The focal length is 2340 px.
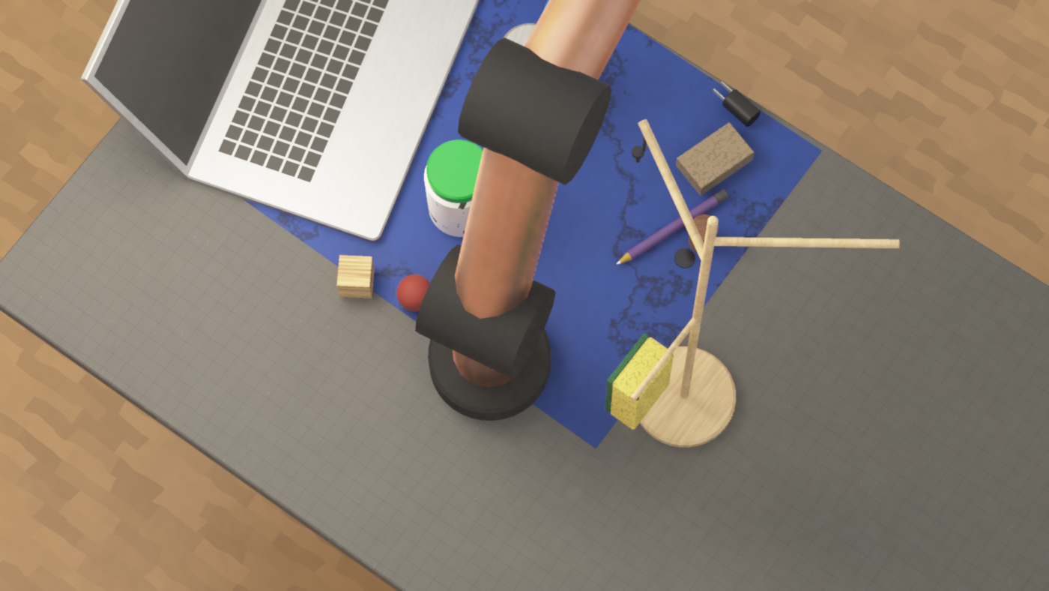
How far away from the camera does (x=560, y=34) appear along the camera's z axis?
2.166 meters

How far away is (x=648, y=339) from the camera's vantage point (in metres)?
2.270

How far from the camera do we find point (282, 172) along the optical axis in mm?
2604

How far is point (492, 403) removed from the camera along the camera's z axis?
8.155ft

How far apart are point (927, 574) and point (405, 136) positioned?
74.6cm

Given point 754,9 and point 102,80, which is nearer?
point 102,80

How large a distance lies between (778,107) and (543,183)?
1.467 metres

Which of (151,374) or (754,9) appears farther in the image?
(754,9)

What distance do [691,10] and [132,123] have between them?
1.361 meters

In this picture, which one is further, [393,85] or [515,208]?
[393,85]

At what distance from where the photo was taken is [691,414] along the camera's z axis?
8.203 ft

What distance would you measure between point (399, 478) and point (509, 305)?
11.04 inches

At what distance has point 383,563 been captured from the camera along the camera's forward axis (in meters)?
2.464

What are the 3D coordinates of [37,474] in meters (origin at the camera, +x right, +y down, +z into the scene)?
(-0.711, 0.261, 3.418)

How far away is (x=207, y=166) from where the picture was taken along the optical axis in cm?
260.9

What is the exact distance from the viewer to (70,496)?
11.172 feet

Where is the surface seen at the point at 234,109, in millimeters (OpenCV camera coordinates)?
(-326, -209, 2632)
